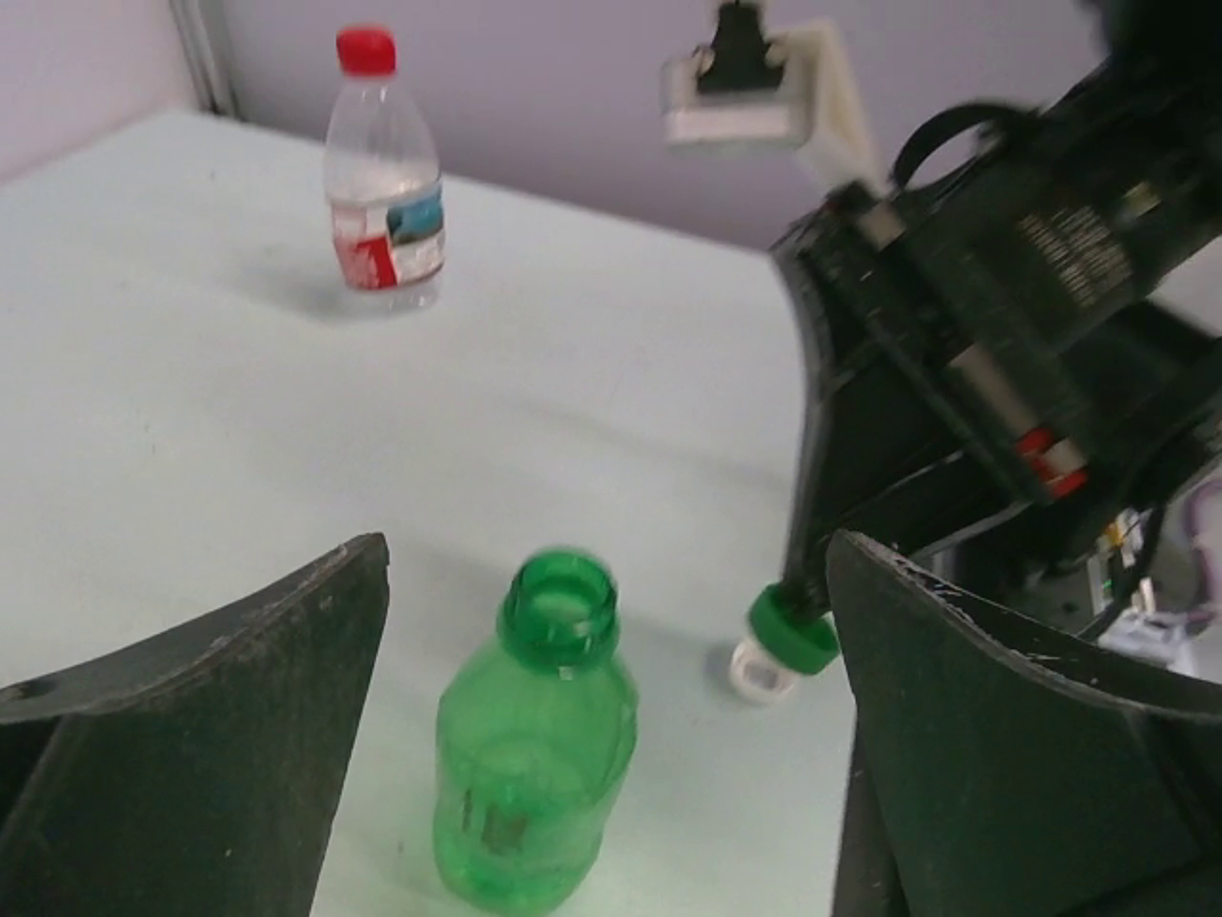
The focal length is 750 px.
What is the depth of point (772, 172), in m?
0.639
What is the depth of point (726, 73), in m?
0.194
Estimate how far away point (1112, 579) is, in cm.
40.4
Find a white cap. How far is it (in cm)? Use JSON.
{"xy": [757, 671], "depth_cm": 35.0}
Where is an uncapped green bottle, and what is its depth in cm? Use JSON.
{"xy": [535, 763], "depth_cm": 20.0}
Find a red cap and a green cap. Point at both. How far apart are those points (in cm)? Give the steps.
Red cap: at (365, 48), depth ≈ 40.6 cm
Green cap: at (793, 627), depth ≈ 23.1 cm
Offset in the image plane ≈ 33.9 cm
Depth offset = 40.6 − 23.1 = 17.5 cm
Distance = √(offset in the image plane² + depth offset²) = √(33.9² + 17.5²) = 38.2 cm
